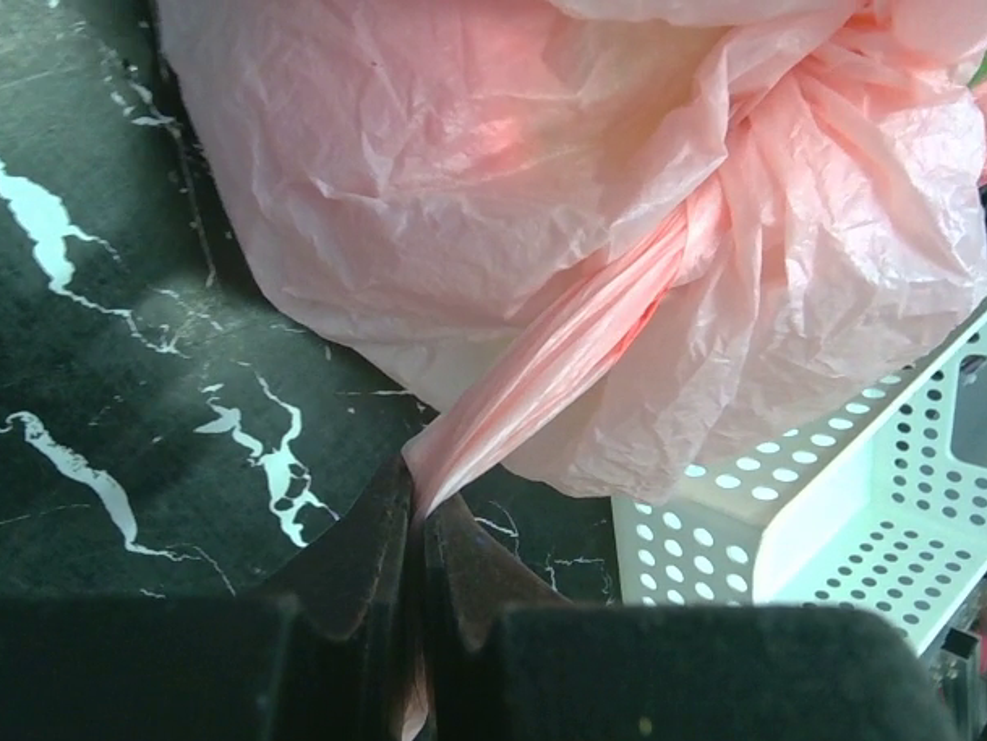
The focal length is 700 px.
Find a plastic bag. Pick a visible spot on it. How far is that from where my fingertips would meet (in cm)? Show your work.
Where the fingertips would meet: pixel (412, 479), depth ≈ 14.9 cm
Plastic bag: pixel (615, 206), depth ≈ 12.1 cm
Forward = object depth - fingertip depth = 12.1 - 14.9 = -2.8 cm
Right of the fingertips ≈ 3.6 cm
Down from the fingertips ≈ -5.0 cm
Distance = √(forward² + right² + down²) = √((-2.8)² + 3.6² + (-5.0)²) = 6.8 cm
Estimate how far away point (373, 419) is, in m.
0.24
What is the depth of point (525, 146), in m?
0.13
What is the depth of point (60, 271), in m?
0.17
